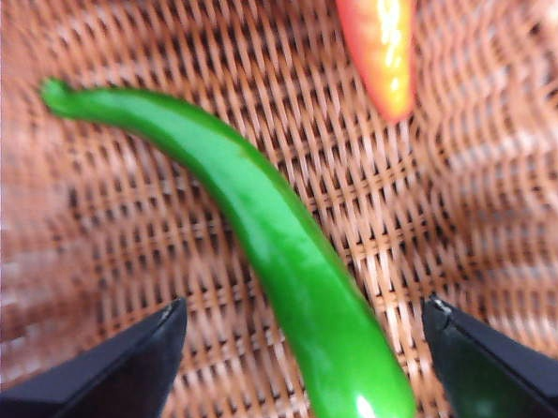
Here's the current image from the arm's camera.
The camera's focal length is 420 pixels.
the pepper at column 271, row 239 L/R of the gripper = left
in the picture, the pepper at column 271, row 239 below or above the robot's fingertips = above
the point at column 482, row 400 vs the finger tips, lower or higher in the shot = lower
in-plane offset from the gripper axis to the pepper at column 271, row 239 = left by 0.4 inches and up by 0.9 inches
